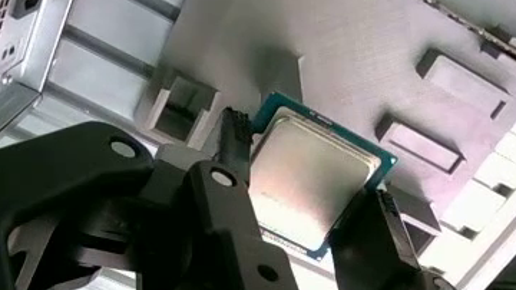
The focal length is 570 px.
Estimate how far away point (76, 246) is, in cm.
11.1
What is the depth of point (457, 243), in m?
0.42
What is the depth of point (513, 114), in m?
0.36
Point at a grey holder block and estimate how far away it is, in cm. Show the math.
Position in the image: (440, 69)
Edges: (422, 60), (503, 106)
Size in the image = √((503 - 422)² + (106 - 60)²) = 93 px
True size ≈ 5.9 cm
Distance = focal length · true size / size in the image = 570 · 5.9 / 93 = 36.2 cm
